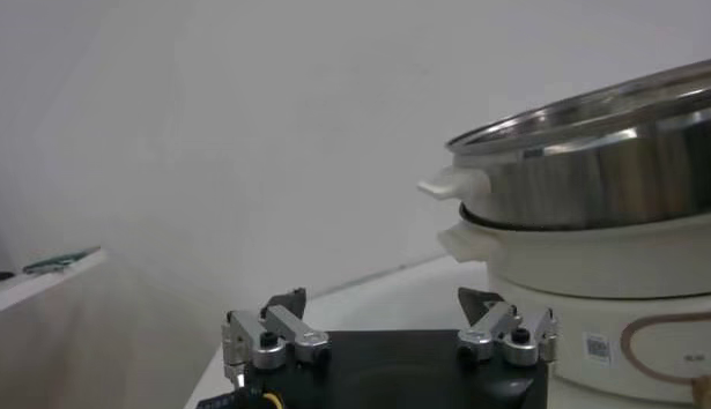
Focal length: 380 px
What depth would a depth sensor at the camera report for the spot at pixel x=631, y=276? roughly 0.255 meters
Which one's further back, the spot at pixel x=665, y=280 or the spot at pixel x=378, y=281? the spot at pixel x=378, y=281
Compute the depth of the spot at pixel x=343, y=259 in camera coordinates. roughly 0.697 meters
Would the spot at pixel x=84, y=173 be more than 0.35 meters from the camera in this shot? yes
